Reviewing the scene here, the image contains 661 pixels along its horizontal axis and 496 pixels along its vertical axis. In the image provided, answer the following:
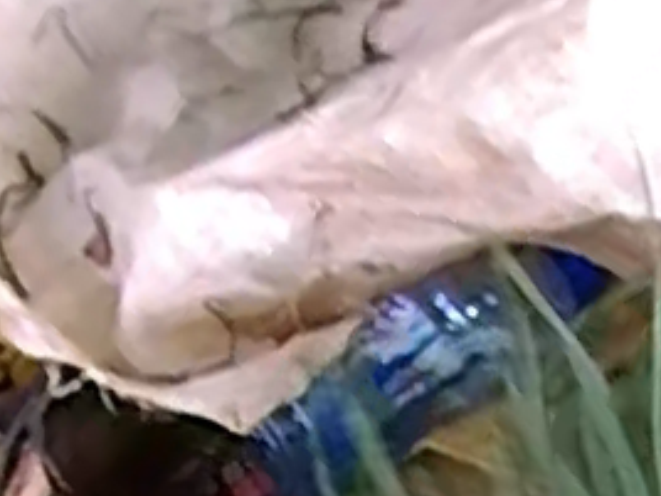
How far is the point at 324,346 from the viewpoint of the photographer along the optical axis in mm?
712

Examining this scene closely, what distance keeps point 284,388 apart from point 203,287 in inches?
3.77

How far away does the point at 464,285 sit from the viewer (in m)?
0.738

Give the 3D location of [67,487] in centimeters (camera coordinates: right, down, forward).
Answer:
(-12.9, 11.8, 70.4)

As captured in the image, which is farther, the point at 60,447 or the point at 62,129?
the point at 62,129

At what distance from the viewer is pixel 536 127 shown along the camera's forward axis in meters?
0.680

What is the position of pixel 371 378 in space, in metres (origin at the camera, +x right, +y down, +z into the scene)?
(0.020, 0.065, 0.713)

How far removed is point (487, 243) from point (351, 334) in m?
0.082

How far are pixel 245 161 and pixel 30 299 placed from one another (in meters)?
0.166

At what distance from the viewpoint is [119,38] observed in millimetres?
960

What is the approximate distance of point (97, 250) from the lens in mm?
795

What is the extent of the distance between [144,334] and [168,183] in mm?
82

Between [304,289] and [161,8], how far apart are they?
0.933ft

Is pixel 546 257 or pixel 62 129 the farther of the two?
pixel 62 129

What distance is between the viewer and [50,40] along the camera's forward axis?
94.6 centimetres

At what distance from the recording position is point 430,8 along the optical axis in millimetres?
846

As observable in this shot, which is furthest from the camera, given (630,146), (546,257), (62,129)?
(62,129)

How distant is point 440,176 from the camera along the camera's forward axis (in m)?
0.705

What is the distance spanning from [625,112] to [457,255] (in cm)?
11.4

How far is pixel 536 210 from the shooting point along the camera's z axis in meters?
0.690

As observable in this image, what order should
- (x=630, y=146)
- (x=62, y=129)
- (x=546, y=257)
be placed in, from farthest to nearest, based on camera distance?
(x=62, y=129) > (x=546, y=257) > (x=630, y=146)

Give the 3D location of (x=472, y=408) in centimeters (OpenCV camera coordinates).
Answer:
(7.2, 8.1, 72.7)
